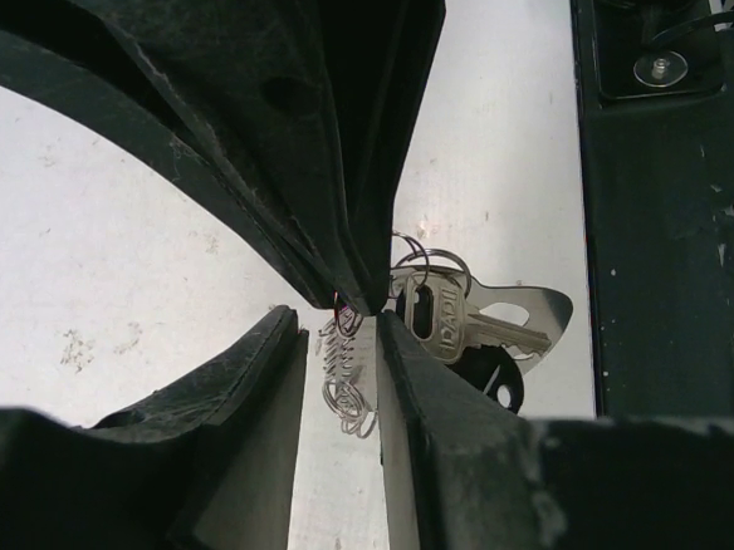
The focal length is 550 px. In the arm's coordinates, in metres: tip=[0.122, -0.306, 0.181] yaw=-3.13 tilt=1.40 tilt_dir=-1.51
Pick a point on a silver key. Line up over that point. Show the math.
Silver key: pixel (458, 328)
Where the gripper would land: (335, 318)
Offset right in the picture: about 0.032 m
Offset up in the picture: about 0.000 m
Picture right, in the arm's axes = (cos(yaw), sin(yaw)) = (cos(-3.13), sin(-3.13)) = (-1.000, -0.012)
Picture up, in the arm's axes = (-sin(yaw), cos(yaw)) = (0.012, -1.000)
Move = offset right * picture right + offset up * picture up = 0.032 * (-1.000, -0.012) + 0.000 * (0.012, -1.000) = (-0.032, 0.000) m
Target = tip + move = (0.122, -0.306) + (-0.032, 0.000) = (0.090, -0.306) m
Length of the move = sqrt((-0.032)^2 + 0.000^2) = 0.032 m
Lined up before moving (within 0.02 m)? 0.032 >= 0.02, so no
